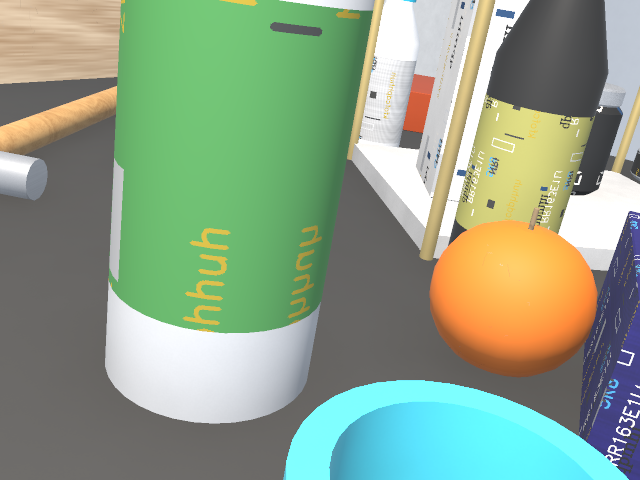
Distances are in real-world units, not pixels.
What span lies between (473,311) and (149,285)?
0.139 m

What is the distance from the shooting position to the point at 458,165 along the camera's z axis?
508 mm

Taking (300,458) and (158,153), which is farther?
(158,153)

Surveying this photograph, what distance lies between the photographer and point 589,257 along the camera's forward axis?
1.548 feet

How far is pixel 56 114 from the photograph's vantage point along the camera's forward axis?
54.0 centimetres

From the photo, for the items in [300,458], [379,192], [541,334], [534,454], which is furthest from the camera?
[379,192]

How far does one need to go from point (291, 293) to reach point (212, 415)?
0.056 metres

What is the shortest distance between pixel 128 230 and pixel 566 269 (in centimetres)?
18.3

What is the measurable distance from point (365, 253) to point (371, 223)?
59 mm

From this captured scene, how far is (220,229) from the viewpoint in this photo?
0.744 feet

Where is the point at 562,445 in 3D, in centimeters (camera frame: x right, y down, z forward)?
(7.2, 6.1, 19.9)

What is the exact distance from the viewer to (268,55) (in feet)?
0.678

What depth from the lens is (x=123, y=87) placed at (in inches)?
9.01

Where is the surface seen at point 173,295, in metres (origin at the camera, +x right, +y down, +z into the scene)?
(-0.052, 0.020, 0.238)

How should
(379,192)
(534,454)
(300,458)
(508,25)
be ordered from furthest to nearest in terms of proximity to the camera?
(379,192)
(508,25)
(534,454)
(300,458)

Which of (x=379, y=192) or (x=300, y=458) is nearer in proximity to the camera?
(x=300, y=458)

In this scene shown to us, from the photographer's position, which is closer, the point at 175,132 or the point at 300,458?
the point at 300,458

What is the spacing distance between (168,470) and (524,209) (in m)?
0.234

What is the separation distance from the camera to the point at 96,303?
1.069 feet

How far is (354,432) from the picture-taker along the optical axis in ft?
0.646

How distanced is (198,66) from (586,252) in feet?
1.148

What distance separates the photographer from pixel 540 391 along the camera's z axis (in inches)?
12.44

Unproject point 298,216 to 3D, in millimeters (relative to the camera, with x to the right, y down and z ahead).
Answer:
(-8, -8, 236)
